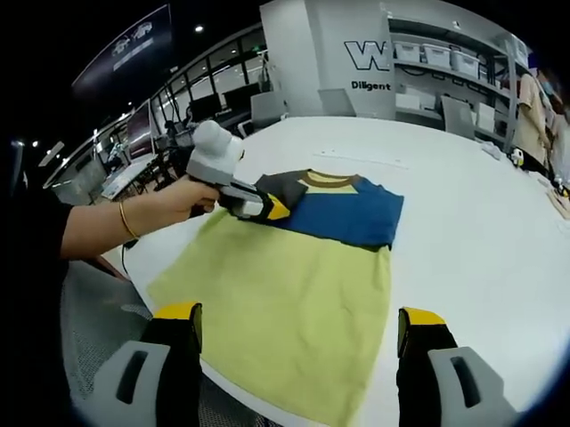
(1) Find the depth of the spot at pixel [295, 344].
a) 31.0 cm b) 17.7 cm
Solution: b
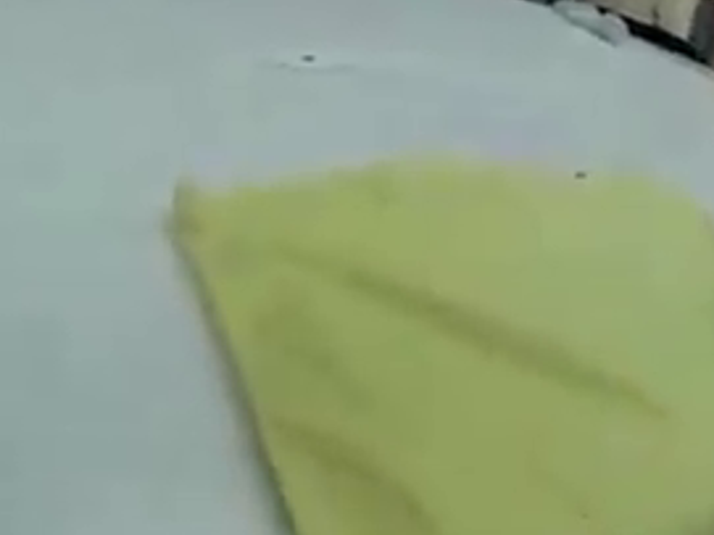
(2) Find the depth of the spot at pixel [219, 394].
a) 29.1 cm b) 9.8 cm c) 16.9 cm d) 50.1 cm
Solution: c
